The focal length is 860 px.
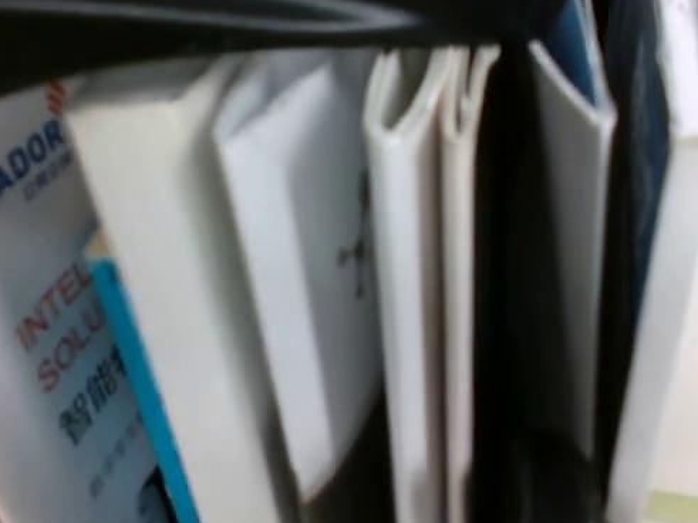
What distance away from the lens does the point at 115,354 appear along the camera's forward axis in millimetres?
187

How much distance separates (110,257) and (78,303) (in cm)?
1.3

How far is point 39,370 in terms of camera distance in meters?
0.167

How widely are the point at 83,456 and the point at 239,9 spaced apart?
5.42 inches

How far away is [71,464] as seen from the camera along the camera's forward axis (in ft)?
0.597

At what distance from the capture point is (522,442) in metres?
0.106

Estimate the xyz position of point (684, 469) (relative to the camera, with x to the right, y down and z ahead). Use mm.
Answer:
(158, 99, 417)

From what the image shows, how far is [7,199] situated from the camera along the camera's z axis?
153 millimetres

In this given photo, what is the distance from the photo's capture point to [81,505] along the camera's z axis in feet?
0.618

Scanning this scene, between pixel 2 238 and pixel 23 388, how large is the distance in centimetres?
3.1

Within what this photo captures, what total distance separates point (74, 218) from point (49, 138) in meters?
0.017

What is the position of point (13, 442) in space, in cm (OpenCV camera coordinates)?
(-6.5, 3.5, 16.6)

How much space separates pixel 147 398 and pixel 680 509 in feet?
1.058

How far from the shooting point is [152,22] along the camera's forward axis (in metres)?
0.071

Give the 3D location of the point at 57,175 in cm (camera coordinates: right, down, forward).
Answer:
(-5.6, -1.6, 16.3)

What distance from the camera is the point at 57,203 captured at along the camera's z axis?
0.164 metres

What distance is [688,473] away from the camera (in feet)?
1.368
